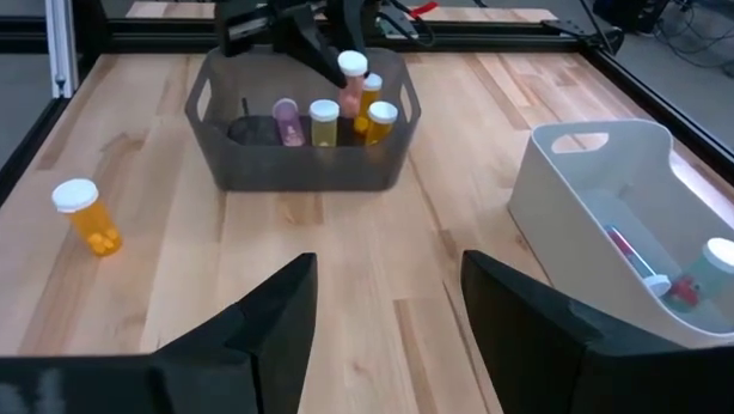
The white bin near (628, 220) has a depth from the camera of 369 mm.
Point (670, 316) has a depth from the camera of 213 mm.
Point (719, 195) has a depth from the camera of 406 mm.
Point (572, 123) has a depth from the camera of 336 mm.
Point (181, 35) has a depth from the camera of 534 mm.
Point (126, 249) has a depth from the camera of 305 mm.
